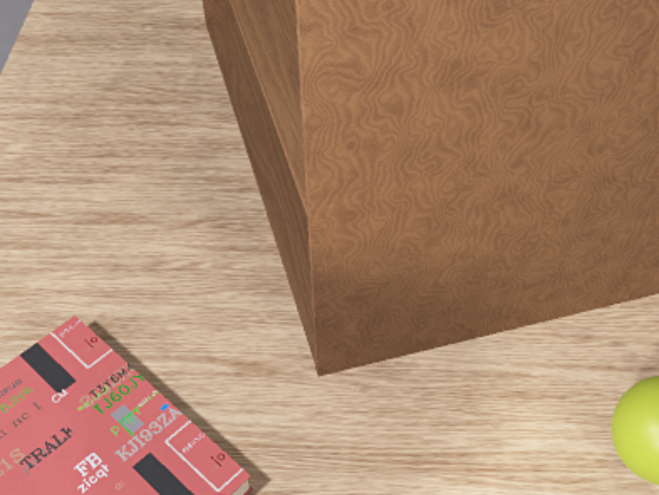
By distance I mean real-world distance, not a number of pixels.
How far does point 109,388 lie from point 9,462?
0.08 m

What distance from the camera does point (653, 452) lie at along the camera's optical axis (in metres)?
0.52

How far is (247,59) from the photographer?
2.814 ft

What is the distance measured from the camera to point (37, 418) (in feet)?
1.91

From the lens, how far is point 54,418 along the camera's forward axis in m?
0.58

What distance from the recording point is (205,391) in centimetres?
61.6

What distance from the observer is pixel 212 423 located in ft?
1.96

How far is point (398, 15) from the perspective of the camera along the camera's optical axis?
1.361 ft

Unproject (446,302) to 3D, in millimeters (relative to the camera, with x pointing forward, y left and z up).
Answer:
(598, -80, -38)

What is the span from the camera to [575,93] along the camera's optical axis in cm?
48.4

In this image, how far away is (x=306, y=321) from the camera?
0.65 metres

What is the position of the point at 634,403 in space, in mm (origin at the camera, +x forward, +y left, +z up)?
(540, -190, -97)

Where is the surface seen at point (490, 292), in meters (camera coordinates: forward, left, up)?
(0.604, -0.111, -0.031)
